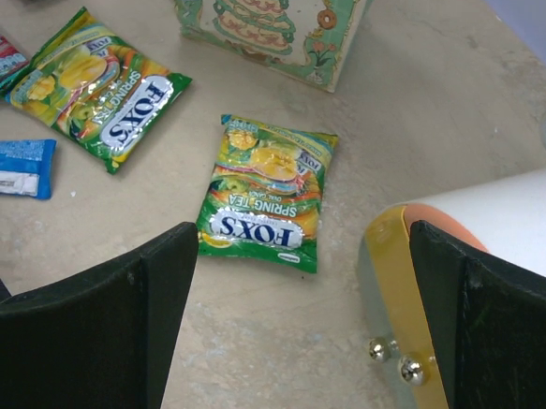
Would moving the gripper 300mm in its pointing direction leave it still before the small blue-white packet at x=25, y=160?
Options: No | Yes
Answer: No
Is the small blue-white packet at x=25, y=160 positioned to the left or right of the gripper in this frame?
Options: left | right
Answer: left
